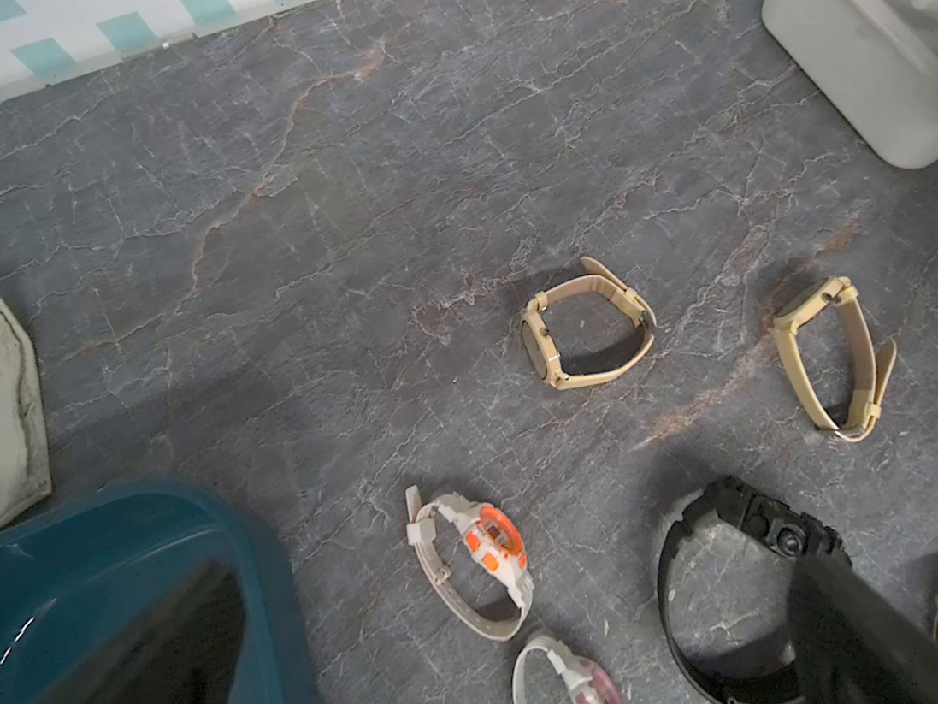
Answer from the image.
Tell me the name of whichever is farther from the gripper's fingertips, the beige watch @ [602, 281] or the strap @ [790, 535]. The beige watch.
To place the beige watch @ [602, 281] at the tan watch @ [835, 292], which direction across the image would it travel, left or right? Right.
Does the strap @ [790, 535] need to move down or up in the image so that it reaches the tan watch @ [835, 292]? Up.
